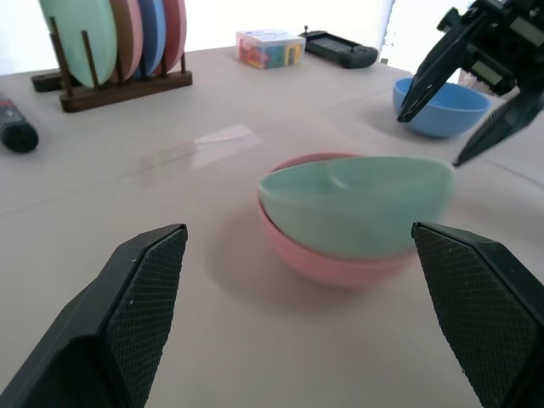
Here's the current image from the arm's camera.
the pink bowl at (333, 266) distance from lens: 20.8 centimetres.
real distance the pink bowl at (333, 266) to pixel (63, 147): 35.9 centimetres.
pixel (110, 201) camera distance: 32.1 centimetres.
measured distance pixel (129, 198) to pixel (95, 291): 28.3 centimetres.
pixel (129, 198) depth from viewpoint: 32.5 centimetres.
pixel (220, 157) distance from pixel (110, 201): 13.2 centimetres.
